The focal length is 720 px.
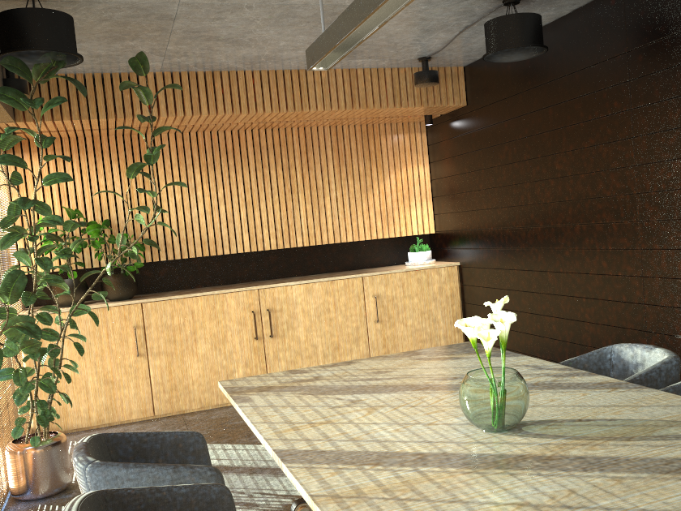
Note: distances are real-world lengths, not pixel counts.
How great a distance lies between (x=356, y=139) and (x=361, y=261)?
153 cm

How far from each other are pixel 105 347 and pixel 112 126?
7.41 ft

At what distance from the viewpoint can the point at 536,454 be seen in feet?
8.63

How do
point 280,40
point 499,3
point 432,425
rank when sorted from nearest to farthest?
point 432,425 < point 499,3 < point 280,40

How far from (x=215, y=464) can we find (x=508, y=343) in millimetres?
3482

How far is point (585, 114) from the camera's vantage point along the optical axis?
6112 mm

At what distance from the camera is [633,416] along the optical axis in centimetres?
297

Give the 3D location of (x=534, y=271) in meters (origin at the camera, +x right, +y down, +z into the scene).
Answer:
(1.94, 0.16, 7.11)

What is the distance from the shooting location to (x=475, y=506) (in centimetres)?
222

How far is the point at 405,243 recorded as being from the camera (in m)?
9.34

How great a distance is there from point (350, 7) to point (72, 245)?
135 inches

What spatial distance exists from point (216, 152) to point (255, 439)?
349 centimetres

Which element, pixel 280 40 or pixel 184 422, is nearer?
pixel 280 40

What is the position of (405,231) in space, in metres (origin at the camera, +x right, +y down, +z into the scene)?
(0.83, -0.30, 9.11)

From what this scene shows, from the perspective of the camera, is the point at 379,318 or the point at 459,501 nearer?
the point at 459,501

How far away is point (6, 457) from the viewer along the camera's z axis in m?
5.49

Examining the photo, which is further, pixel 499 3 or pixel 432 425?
pixel 499 3

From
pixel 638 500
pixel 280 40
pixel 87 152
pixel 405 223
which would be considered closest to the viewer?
pixel 638 500

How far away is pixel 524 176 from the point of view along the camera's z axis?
711 cm

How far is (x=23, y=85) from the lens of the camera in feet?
20.6

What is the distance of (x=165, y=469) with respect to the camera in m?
3.15

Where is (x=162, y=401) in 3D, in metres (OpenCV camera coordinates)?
(-1.88, 1.54, 7.65)

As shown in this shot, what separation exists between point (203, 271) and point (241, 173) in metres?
1.24
